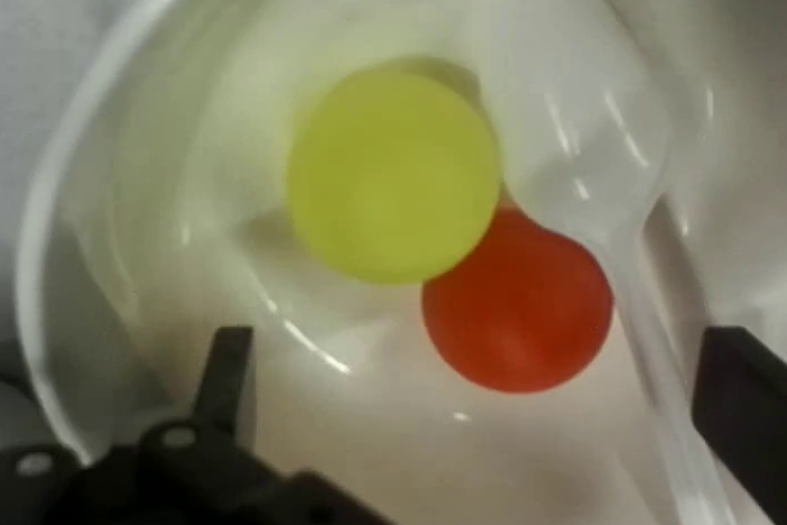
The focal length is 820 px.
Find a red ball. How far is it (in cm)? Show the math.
Pixel: (517, 311)
Edges: (458, 372), (584, 246)
Size in the image = √((584 - 458)² + (372 - 246)²) = 178 px
Physical size ≈ 3.7 cm
Distance = focal length × physical size / size in the image = 820 × 3.7 / 178 = 17.0 cm
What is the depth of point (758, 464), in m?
0.137
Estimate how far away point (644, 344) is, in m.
0.208
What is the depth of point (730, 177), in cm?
18.9
